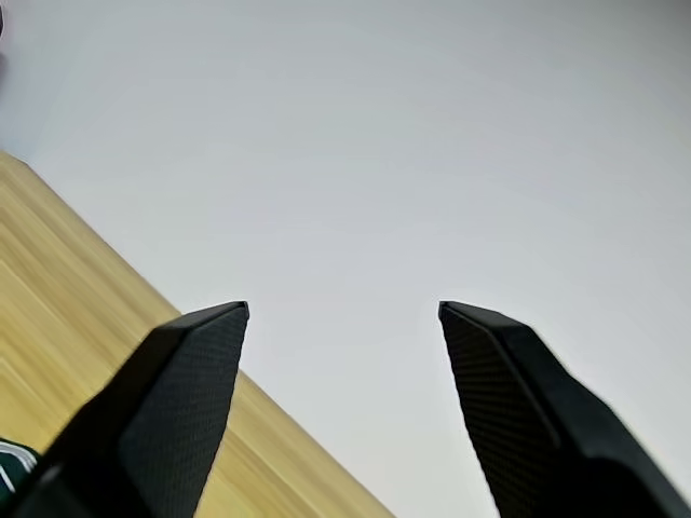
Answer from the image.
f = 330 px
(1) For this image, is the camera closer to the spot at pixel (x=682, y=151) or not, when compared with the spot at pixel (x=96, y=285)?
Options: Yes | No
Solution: No
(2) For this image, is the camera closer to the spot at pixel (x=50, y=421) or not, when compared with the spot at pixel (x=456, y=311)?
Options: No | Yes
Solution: No
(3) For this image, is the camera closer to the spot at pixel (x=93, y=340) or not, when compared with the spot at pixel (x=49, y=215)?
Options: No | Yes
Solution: Yes
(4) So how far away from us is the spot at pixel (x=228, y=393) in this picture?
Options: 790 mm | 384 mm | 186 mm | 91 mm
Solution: 91 mm
